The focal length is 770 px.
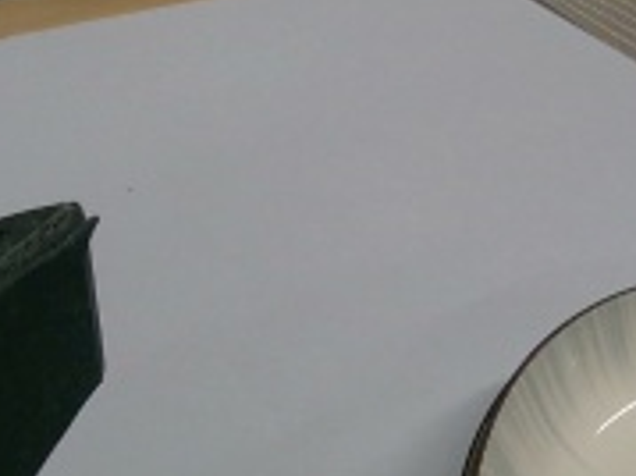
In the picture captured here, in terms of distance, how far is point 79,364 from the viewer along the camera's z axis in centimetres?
8.6

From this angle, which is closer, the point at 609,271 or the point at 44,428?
the point at 44,428

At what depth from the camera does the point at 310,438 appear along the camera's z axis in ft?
0.748

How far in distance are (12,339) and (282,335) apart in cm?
18.6

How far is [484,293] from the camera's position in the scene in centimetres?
27.0

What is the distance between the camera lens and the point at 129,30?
0.420 m

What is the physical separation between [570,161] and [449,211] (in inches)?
2.64

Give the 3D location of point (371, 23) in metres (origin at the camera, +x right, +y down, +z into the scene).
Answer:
(0.031, -0.122, 0.431)

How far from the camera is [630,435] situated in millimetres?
208

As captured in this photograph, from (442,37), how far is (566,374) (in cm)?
25.9

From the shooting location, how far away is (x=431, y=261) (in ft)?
0.930

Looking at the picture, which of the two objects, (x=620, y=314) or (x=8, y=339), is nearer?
(x=8, y=339)

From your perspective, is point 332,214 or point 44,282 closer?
point 44,282

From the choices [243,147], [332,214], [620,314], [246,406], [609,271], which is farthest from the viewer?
[243,147]

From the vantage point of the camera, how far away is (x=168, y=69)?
0.390 meters

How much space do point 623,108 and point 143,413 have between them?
26.3 centimetres

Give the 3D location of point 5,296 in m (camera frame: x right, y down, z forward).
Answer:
(-0.027, 0.005, 0.072)

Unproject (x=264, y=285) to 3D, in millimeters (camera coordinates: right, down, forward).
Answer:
(-18, 16, 274)

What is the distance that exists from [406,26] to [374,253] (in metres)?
0.190

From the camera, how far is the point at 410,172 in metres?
0.323

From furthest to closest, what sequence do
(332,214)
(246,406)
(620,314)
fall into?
(332,214) > (246,406) > (620,314)

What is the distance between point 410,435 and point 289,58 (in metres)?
0.230

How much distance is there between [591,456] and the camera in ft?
0.665
